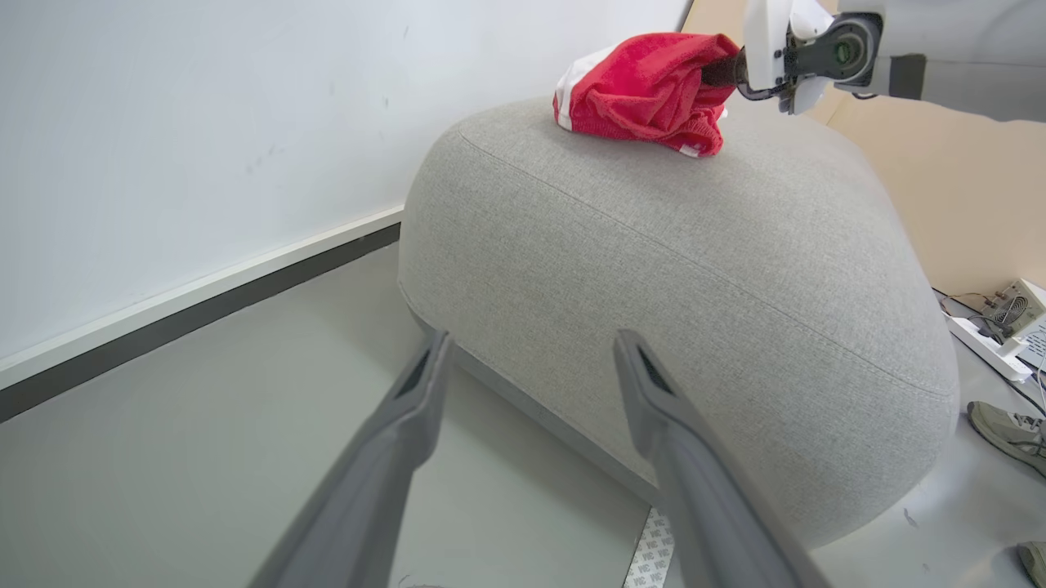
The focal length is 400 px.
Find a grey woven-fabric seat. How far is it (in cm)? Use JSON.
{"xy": [695, 270], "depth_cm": 32.5}
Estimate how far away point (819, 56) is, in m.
0.289
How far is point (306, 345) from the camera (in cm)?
54.6
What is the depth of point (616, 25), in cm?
100.4
